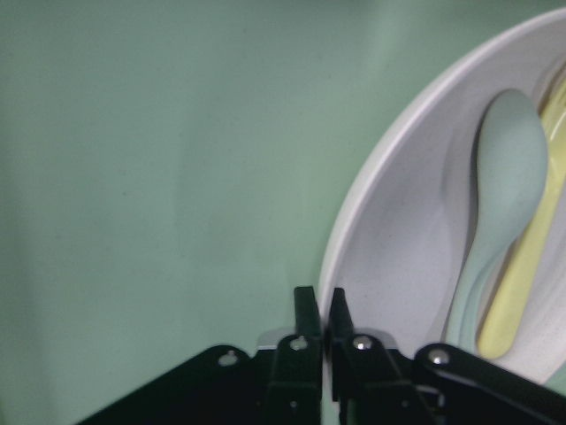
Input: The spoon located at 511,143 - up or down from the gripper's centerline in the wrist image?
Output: Should be up.
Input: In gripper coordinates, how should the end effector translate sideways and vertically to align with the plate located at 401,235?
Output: The gripper should go 34 millimetres right and 25 millimetres up.
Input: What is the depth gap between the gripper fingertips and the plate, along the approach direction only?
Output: Something like 19 millimetres.
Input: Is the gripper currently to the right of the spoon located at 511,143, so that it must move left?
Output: no
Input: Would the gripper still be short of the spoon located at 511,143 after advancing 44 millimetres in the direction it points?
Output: no
